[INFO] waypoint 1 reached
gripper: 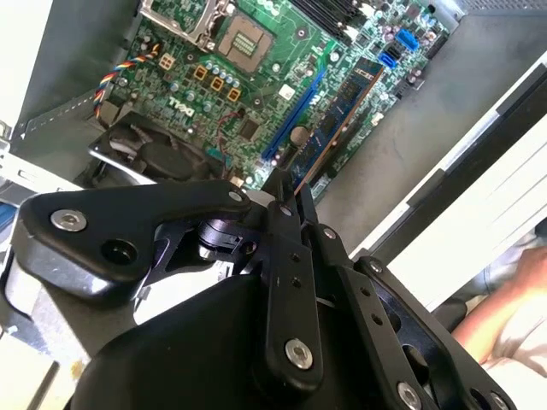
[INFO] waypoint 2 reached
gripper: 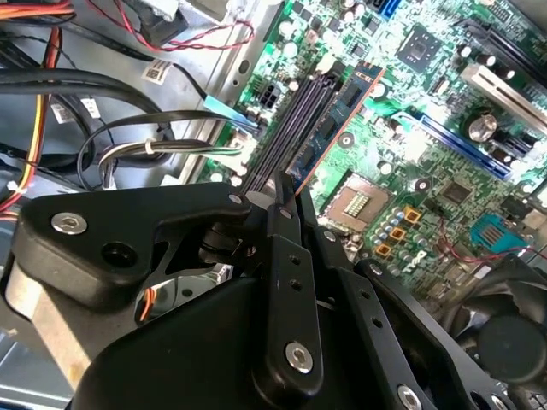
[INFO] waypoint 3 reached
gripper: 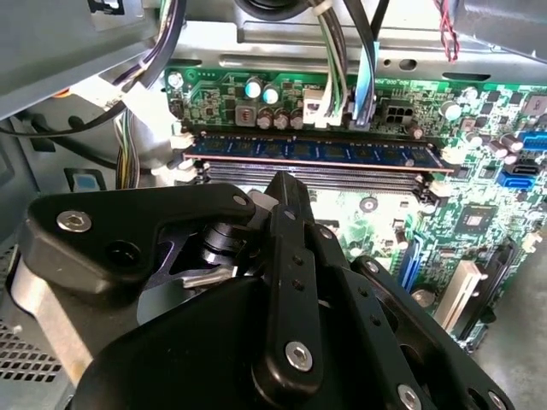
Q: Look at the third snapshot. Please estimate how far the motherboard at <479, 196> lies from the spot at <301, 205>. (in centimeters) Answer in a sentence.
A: The direct distance between the motherboard at <479, 196> and the spot at <301, 205> works out to 14.5 centimetres.
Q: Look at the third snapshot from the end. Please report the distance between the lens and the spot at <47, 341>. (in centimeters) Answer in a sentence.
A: Looking through the camera, the spot at <47, 341> is about 6.7 centimetres away.
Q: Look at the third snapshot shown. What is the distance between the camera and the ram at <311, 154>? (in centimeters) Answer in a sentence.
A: The range from the camera to the ram at <311, 154> is 17.6 centimetres.
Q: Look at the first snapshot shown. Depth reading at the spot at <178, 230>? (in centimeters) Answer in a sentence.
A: The spot at <178, 230> is at a depth of 9.2 centimetres.
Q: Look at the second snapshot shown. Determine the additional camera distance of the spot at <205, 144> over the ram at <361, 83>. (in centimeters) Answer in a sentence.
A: The extra depth of the spot at <205, 144> over the ram at <361, 83> is 4.0 centimetres.
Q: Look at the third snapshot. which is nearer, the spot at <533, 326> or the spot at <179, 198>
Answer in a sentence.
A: Between the spot at <533, 326> and the spot at <179, 198>, the lens is nearest to the spot at <179, 198>.
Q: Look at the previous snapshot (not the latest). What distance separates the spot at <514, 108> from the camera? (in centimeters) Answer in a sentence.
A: From where the picture was taken, the spot at <514, 108> is about 22.3 centimetres away.
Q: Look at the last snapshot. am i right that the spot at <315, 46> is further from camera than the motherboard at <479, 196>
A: no
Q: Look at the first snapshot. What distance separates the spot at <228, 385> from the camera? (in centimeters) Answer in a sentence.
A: Measured from the camera, the spot at <228, 385> is 5.9 centimetres away.
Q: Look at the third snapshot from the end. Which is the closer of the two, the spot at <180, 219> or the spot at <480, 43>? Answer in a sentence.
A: Of the two, the spot at <180, 219> and the spot at <480, 43>, the one nearest the camera is the spot at <180, 219>.
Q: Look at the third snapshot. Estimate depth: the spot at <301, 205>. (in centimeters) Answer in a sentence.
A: In camera coordinates, the spot at <301, 205> has a depth of 13.4 centimetres.
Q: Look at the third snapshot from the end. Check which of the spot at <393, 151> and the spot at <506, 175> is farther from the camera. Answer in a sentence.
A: In terms of distance to the camera, between the spot at <393, 151> and the spot at <506, 175> the larger belongs to the spot at <506, 175>.
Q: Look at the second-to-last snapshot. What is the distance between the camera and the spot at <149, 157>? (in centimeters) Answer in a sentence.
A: The image puts the spot at <149, 157> at a depth of 24.5 centimetres.
